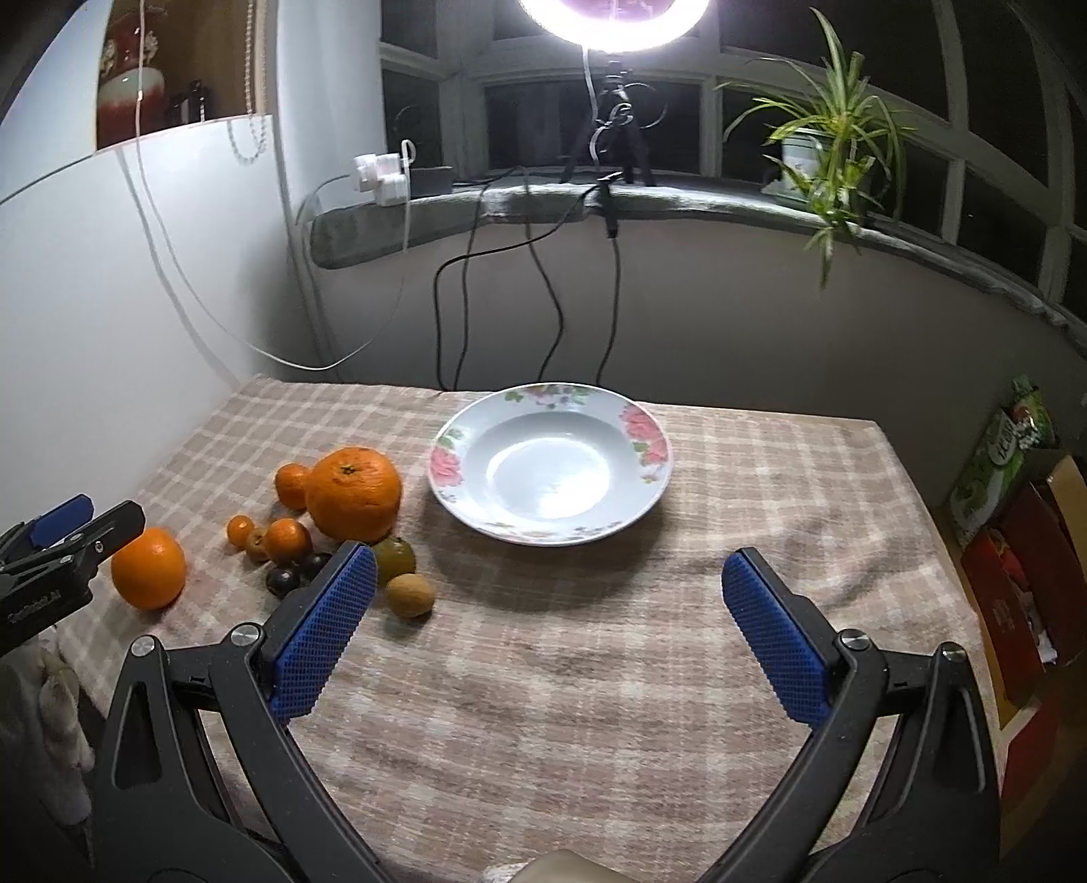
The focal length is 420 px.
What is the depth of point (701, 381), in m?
0.53
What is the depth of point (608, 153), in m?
0.42
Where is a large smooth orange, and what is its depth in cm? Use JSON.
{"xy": [352, 492], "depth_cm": 25.3}
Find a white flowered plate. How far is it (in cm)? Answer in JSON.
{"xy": [541, 464], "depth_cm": 33.0}
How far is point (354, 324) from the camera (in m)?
0.59
